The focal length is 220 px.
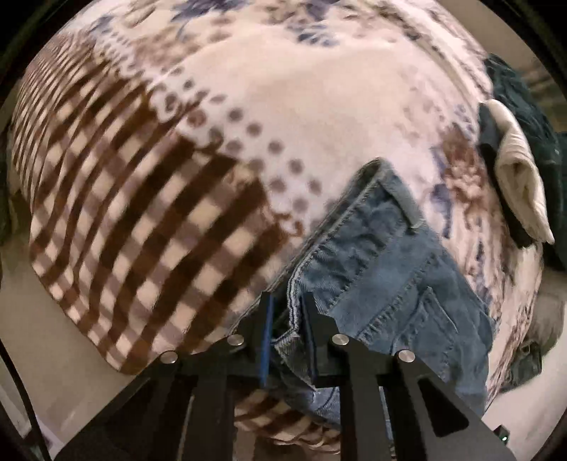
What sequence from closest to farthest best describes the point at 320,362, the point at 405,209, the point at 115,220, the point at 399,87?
the point at 320,362, the point at 115,220, the point at 405,209, the point at 399,87

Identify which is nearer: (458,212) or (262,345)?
(262,345)

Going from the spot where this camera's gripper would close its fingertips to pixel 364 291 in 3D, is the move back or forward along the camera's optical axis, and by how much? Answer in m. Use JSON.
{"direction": "forward", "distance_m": 0.031}

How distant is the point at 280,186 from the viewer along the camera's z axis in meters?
0.17

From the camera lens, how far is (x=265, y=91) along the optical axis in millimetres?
164

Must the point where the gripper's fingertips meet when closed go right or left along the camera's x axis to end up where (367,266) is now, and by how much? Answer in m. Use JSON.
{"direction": "right", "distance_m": 0.064}

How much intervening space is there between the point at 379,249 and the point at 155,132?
8.07 inches

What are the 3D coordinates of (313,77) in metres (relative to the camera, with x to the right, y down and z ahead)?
(0.030, -0.170, 0.180)

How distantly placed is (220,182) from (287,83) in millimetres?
121

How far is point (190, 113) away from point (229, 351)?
0.571ft

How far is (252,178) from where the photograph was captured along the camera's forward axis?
15.9 centimetres

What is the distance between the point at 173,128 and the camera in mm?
142

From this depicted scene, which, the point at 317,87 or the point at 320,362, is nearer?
the point at 320,362

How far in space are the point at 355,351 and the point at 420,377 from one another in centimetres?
2.7

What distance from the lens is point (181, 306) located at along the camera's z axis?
0.474 ft

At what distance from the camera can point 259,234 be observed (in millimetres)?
161

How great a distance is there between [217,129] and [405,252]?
0.19 m

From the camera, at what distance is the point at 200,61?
5.80 inches

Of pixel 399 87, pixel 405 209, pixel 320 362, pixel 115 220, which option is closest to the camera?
pixel 320 362

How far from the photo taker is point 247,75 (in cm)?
16.0

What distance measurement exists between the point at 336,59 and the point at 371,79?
0.170 feet

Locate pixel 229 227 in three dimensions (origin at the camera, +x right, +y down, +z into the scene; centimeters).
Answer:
(-4.1, -0.9, 15.5)

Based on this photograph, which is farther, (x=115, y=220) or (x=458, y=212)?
(x=458, y=212)

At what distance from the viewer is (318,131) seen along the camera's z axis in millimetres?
177

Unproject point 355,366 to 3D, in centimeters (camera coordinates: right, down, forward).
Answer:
(2.4, 4.2, 6.1)

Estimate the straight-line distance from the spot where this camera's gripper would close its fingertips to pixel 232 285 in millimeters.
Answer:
46

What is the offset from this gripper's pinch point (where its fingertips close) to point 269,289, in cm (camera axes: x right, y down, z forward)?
(-1.1, 0.2, 2.9)
